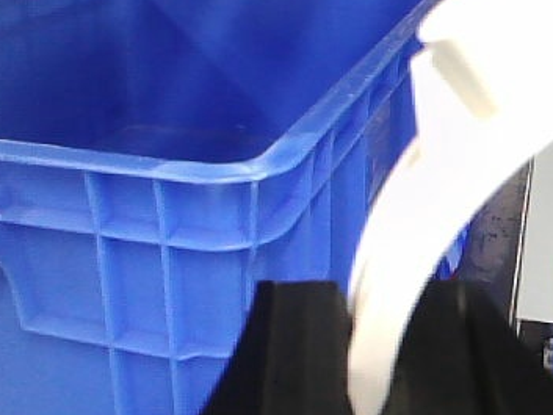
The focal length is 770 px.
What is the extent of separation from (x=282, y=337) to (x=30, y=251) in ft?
0.78

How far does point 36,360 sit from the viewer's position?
0.34m

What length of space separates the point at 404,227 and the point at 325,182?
0.781 feet

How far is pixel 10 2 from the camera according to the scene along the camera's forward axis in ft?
1.96

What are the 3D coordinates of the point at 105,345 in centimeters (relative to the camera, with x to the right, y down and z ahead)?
(-6.6, 5.3, 32.1)

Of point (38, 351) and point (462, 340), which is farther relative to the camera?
point (38, 351)

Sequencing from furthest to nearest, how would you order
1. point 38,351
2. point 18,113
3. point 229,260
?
point 18,113
point 38,351
point 229,260

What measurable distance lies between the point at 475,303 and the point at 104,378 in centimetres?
25.6

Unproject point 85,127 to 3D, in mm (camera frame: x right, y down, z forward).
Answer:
(-167, -71, 706)

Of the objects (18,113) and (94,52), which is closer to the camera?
(18,113)

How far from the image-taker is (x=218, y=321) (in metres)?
0.31

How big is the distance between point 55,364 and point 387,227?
0.878 feet

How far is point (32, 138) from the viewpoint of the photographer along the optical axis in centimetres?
64.4

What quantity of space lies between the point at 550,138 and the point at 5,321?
29.1cm

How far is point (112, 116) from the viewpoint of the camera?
2.428 feet

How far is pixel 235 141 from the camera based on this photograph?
0.72m

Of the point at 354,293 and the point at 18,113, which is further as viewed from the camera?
the point at 18,113

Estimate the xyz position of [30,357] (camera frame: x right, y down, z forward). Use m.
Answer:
(-0.100, 0.061, 0.345)

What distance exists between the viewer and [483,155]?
9.5 centimetres

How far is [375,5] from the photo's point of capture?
64.4cm

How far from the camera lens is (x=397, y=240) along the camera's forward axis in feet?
0.33

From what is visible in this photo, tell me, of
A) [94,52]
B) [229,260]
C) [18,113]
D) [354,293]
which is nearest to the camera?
[354,293]

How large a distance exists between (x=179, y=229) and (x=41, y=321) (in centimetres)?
8.1
